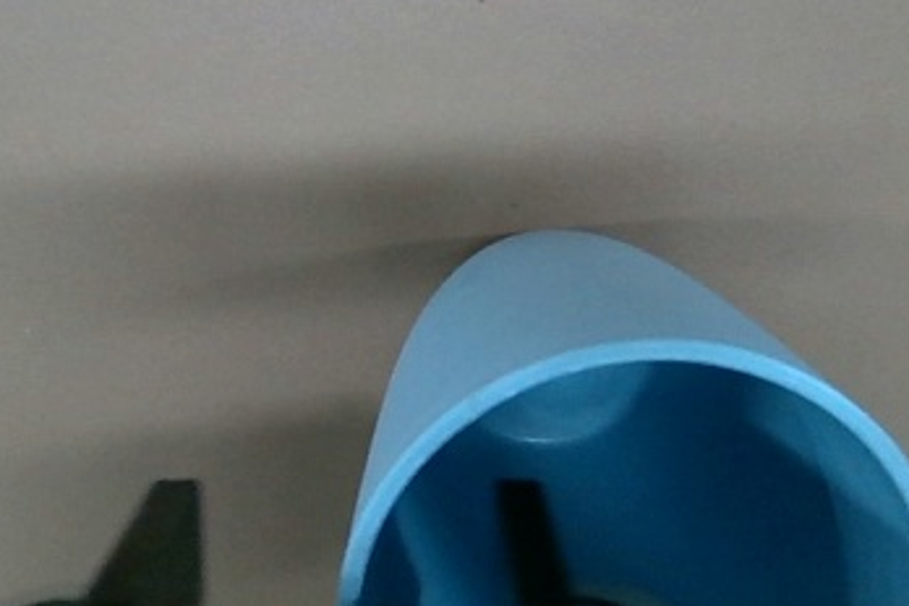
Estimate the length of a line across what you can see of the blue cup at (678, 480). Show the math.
True size ≈ 6.6 cm
Edges: (357, 515), (902, 456)
Apparent size = sqrt((902 - 357)^2 + (515 - 456)^2) = 548 px
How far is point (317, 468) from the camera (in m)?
0.23
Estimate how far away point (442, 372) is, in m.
0.14
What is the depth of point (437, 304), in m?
0.20
